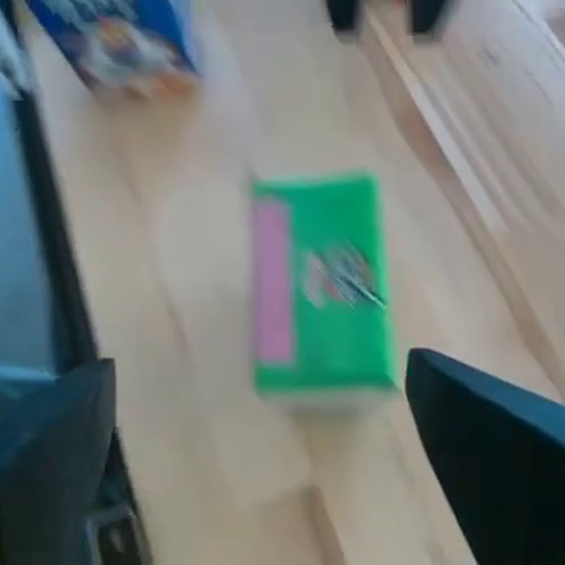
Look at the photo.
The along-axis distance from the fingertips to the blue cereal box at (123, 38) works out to 22.9cm.
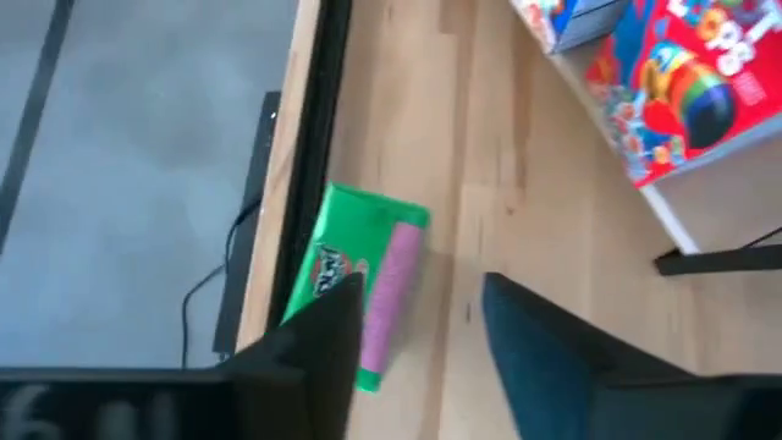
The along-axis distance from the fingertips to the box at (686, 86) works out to 8.3cm.
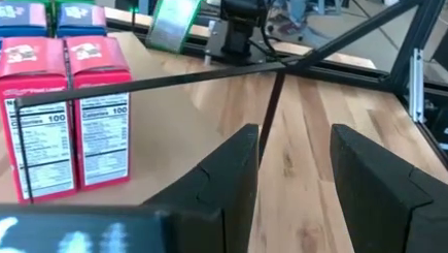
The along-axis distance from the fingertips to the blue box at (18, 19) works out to 19.7cm.
